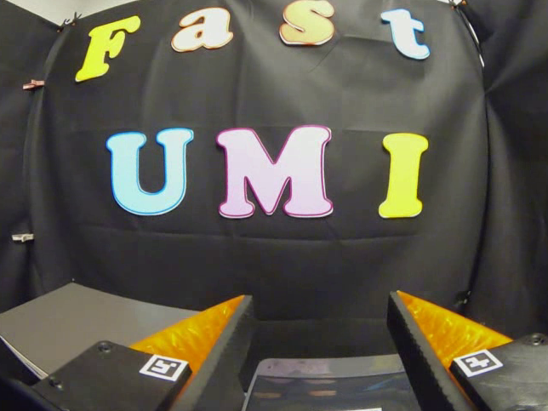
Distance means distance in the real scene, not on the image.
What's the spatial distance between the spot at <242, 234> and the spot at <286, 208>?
0.167 metres

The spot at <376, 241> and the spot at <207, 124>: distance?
0.696 metres

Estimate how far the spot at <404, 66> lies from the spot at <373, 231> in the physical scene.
0.675 metres

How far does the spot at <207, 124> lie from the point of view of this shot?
0.844 metres

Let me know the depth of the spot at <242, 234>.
0.883 metres

